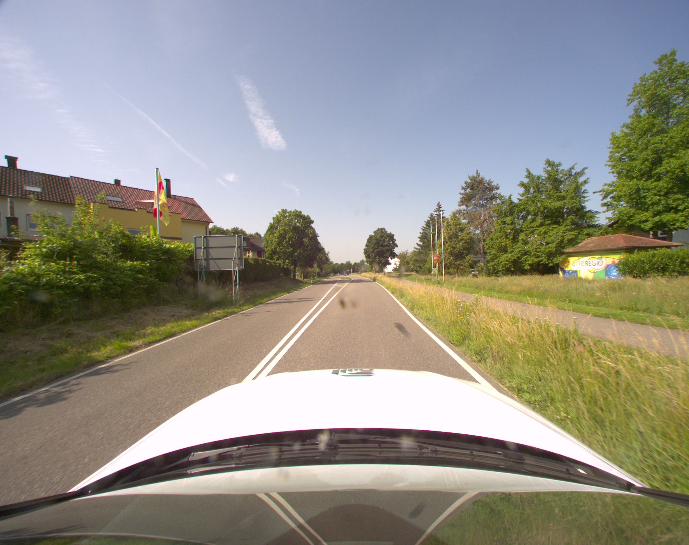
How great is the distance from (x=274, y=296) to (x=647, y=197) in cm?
3071

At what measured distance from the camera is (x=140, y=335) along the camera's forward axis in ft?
22.5

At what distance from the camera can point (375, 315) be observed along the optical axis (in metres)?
8.91

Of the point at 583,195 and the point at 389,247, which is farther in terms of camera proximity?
the point at 389,247

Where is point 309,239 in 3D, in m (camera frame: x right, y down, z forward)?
(-5.67, -4.35, 36.19)

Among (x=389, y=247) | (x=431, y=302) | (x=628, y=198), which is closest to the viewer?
(x=431, y=302)

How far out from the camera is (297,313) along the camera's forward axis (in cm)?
974

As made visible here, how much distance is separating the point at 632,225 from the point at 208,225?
43.1 m

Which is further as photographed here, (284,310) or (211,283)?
(211,283)

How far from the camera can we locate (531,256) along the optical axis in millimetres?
25554

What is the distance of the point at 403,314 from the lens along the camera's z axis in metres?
9.16

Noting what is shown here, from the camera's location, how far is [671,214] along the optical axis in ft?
66.0

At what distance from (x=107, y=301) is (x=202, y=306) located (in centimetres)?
382

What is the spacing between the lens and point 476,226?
39.0m

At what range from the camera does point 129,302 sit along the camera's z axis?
9092 millimetres

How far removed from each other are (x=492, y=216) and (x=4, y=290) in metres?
46.5

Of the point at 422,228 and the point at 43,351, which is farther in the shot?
the point at 422,228

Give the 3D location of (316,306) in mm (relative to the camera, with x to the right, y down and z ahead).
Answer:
(-1475, 1581, 11576)

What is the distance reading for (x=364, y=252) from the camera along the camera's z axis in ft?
176

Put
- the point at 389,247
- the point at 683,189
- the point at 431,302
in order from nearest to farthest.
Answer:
1. the point at 431,302
2. the point at 683,189
3. the point at 389,247

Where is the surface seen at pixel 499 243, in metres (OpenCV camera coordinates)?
(15.62, -2.84, 26.84)

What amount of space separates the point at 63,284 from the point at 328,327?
24.1 feet

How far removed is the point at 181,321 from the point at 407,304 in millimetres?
8748
